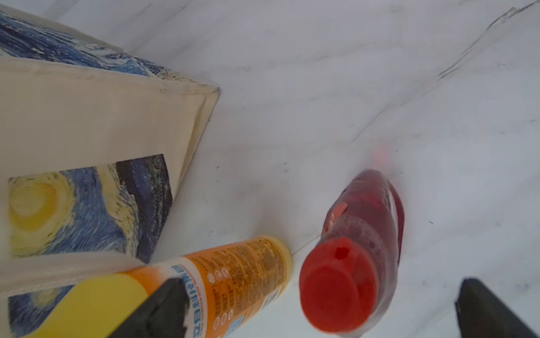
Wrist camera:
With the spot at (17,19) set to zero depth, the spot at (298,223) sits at 9 cm.
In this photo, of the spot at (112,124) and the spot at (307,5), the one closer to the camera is the spot at (112,124).
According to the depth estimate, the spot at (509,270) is 26 cm from the camera.
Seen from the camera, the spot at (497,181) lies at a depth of 27 cm.
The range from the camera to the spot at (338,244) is 12 cm.
